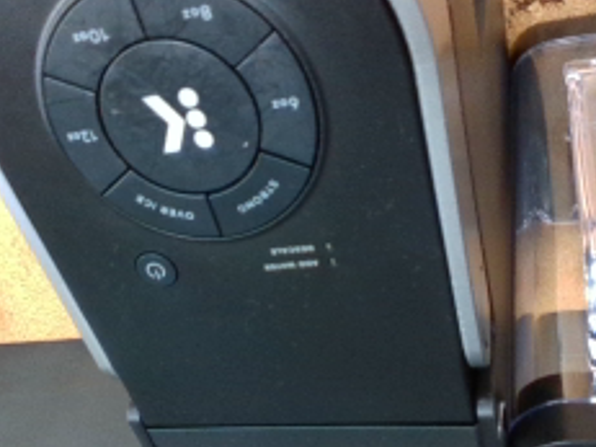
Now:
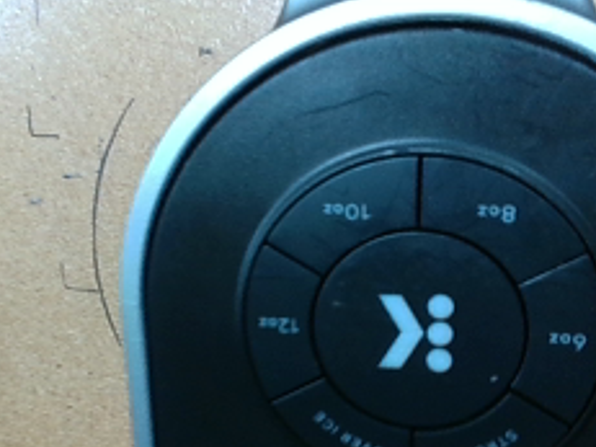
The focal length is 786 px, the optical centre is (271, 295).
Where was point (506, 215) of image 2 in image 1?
[205, 14]
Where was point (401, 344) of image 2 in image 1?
[172, 133]
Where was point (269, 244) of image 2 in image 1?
[48, 75]
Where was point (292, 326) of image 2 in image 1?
[92, 136]
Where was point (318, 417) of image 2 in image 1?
[139, 199]
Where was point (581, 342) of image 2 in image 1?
[295, 103]
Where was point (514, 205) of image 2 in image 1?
[207, 4]
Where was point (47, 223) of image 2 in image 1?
hidden
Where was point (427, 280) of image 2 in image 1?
[169, 79]
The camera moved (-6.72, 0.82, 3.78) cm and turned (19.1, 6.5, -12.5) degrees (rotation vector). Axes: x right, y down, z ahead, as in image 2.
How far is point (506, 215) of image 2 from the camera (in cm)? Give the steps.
Match in image 1: (205, 14)
Lens distortion: small
Corrected for the turn = (205, 14) rotated by (-19.1, -6.5, 12.5) degrees = (153, 267)
Parallax in x = 153 − 506 = -353 px
Pixels from centre = 153 − 271 = -118 px
Depth = (focal length × move right − pixels from centre × move ahead) ÷ parallax = (786 × (-6.72) − (-118) × 3.78) ÷ (-353) = (-5281.92 − (-446.04)) ÷ (-353) = -4835.88 ÷ (-353) = 13.7 cm
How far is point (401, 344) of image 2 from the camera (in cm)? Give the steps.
Match in image 1: (172, 133)
Lens distortion: small
Corrected for the turn = (172, 133) rotated by (-19.1, -6.5, 12.5) degrees = (91, 368)
Parallax in x = 91 − 401 = -310 px
Pixels from centre = 91 − 271 = -180 px
Depth = (focal length × move right − pixels from centre × move ahead) ÷ parallax = (786 × (-6.72) − (-180) × 3.78) ÷ (-310) = (-5281.92 − (-680.4)) ÷ (-310) = -4601.52 ÷ (-310) = 14.8 cm
